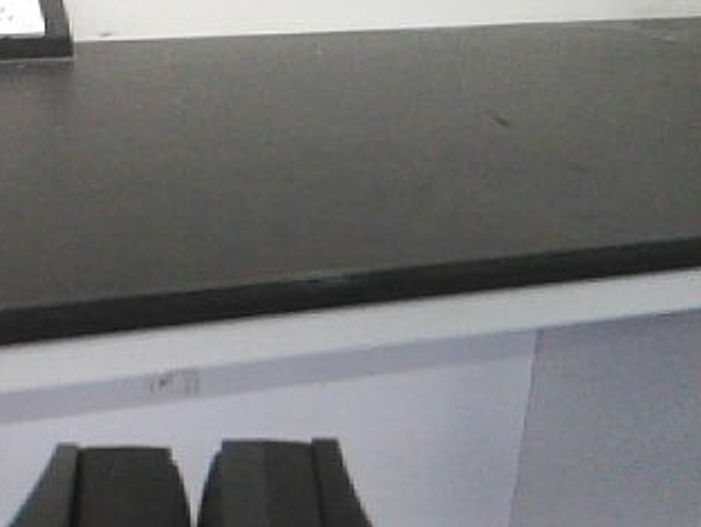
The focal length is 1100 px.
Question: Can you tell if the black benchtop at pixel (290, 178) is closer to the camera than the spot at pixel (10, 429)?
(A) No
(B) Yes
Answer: B

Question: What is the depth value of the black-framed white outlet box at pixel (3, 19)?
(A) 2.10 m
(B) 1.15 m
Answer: B

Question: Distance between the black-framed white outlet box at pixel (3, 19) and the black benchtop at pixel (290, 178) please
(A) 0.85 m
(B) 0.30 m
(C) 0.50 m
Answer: C

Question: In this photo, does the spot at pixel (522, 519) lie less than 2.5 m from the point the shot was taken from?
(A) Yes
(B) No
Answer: A

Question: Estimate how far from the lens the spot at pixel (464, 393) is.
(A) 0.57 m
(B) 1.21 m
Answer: B

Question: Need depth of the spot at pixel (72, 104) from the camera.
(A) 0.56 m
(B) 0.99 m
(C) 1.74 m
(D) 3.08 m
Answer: B

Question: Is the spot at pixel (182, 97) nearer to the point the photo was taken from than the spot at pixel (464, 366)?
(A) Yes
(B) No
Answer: A

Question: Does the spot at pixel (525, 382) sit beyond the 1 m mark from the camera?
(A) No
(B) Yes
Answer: B

